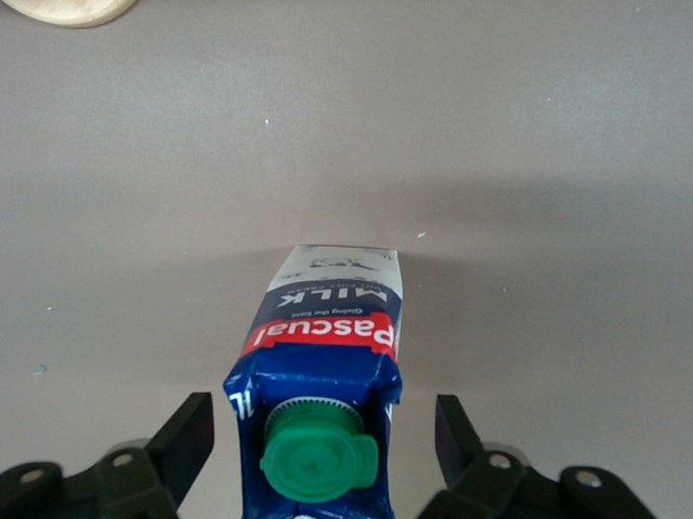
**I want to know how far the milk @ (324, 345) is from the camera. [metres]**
0.140 meters

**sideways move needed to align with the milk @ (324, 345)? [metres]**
0.002 meters right

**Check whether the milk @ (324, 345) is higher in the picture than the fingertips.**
yes

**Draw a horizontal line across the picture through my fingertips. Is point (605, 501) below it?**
yes

